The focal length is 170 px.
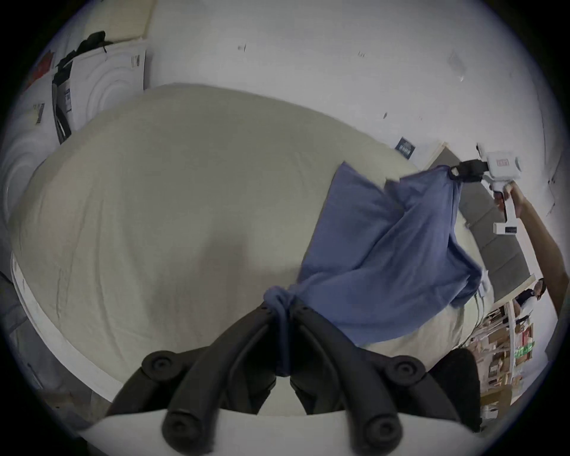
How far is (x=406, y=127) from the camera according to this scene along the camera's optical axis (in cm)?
85.5

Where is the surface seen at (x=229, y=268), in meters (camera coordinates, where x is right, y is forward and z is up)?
(-0.060, 0.171, -0.042)

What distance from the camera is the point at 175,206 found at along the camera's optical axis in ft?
0.613

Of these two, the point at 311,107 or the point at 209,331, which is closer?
the point at 209,331

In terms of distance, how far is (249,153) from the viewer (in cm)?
29.9

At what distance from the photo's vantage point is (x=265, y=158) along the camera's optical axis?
0.989 ft

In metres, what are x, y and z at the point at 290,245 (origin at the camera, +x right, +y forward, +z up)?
(0.006, 0.210, -0.021)

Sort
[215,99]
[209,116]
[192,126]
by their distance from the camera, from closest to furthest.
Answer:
1. [192,126]
2. [209,116]
3. [215,99]

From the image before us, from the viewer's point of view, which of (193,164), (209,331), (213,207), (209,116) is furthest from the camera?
(209,116)

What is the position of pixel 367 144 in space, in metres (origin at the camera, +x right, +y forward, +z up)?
(0.395, 0.685, 0.405)

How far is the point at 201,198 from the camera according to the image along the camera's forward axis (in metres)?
0.207

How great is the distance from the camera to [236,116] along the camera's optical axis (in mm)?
405

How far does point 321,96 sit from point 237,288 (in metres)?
1.086

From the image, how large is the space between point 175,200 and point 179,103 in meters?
0.510

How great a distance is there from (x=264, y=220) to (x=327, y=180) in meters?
0.174

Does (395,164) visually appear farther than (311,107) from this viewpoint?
No

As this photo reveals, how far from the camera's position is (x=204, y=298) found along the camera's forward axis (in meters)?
0.144

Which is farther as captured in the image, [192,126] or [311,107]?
[311,107]

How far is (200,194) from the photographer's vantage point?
0.688ft

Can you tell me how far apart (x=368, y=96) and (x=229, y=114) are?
2.949ft

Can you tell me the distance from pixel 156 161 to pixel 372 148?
32.32 inches

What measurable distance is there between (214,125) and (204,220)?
0.293 meters

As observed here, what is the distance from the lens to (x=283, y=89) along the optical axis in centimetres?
76.0
